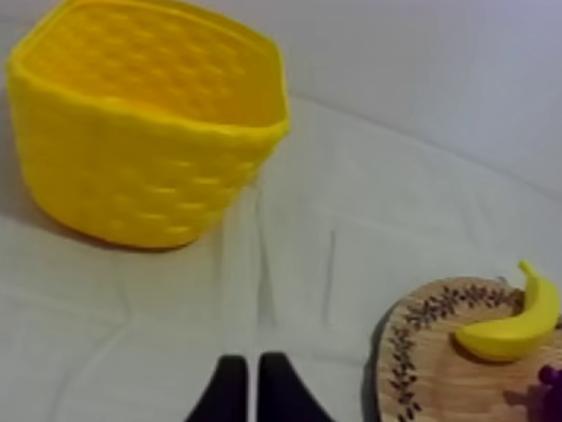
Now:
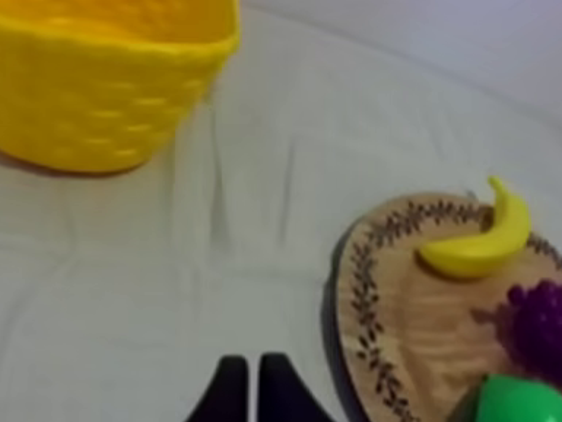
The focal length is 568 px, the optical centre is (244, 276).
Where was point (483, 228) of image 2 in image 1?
[515, 312]
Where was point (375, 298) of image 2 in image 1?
[413, 379]
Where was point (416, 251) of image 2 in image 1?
[452, 334]
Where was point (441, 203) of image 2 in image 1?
[474, 288]
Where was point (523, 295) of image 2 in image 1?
[553, 375]
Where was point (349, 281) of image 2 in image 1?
[389, 361]
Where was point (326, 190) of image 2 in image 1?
[366, 275]
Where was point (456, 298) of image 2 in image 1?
[489, 380]
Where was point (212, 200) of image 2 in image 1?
[258, 281]
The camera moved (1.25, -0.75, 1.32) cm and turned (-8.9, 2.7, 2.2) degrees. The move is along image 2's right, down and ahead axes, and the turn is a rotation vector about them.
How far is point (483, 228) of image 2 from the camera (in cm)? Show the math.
Same point in image 1: (515, 312)
Lens distortion: too large to triangulate
Depth by eye ≈ 46.3 cm
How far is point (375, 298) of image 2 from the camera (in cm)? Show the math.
Same point in image 1: (413, 379)
Lens distortion: too large to triangulate
Depth by eye ≈ 39.2 cm
